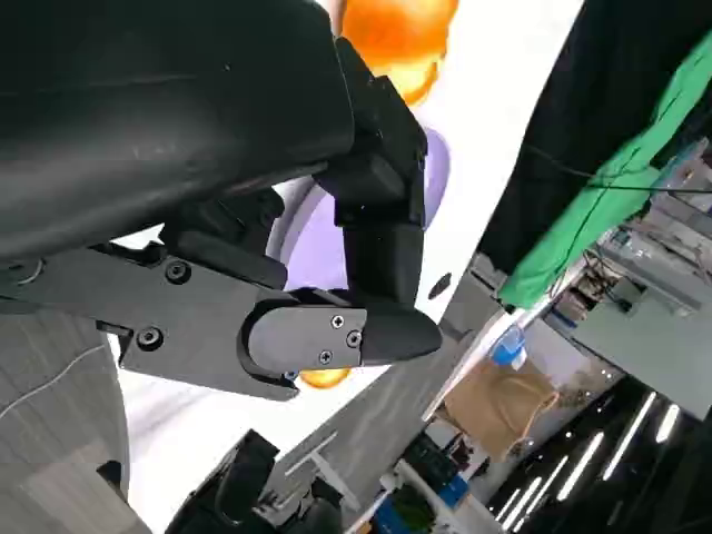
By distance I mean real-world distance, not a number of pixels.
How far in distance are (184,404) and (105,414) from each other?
108.2cm

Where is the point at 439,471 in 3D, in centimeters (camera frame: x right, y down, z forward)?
(79.9, 208.4, 447.3)

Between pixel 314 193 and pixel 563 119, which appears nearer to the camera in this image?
pixel 314 193

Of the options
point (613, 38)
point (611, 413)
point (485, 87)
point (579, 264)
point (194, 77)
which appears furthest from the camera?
point (611, 413)

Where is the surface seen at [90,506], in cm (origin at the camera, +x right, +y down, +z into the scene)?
(-93.5, 82.4, 149.2)

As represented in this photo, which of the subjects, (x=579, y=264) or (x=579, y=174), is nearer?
(x=579, y=174)

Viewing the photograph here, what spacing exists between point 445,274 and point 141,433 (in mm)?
487

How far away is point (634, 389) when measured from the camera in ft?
13.746

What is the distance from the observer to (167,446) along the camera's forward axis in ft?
1.342

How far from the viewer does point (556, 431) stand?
4.646 metres

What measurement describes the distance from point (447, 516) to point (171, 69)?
16.290 ft

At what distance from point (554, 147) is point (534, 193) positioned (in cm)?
8.7

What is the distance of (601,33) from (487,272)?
0.448m

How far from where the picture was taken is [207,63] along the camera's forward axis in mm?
63

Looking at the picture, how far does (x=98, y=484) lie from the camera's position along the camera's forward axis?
143.6 cm

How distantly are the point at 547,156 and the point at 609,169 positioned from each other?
0.299 feet

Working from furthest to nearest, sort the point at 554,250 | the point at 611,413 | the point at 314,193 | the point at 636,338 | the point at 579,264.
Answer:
the point at 611,413
the point at 579,264
the point at 636,338
the point at 554,250
the point at 314,193

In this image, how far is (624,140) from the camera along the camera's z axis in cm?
60.7

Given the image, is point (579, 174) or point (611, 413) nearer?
point (579, 174)

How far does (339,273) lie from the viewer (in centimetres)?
42.8

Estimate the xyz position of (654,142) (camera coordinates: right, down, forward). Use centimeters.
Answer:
(45.3, -19.6, 67.1)

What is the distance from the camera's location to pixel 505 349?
4.115 ft

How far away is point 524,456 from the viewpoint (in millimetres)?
4713
